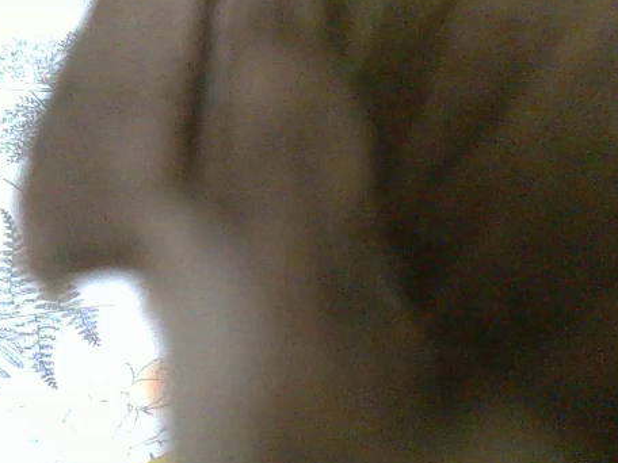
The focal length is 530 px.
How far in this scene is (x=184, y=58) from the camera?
0.143 meters

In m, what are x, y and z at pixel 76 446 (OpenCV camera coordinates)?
(-0.074, 0.068, 0.162)

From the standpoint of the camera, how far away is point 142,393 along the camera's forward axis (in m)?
0.174

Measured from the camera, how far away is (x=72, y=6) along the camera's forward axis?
275 mm

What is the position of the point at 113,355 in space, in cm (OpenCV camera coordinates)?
(-6.8, 4.3, 18.0)

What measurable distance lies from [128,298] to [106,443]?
51 mm

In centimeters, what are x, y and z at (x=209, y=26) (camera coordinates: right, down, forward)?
(-2.8, -5.7, 14.6)

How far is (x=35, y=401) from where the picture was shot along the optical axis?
167 millimetres

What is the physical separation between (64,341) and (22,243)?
4.6 cm

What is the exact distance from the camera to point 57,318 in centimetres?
18.3

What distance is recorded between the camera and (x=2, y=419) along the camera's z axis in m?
0.163

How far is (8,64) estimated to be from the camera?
9.68 inches

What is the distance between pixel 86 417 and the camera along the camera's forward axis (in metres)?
0.167

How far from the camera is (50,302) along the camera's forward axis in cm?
18.6
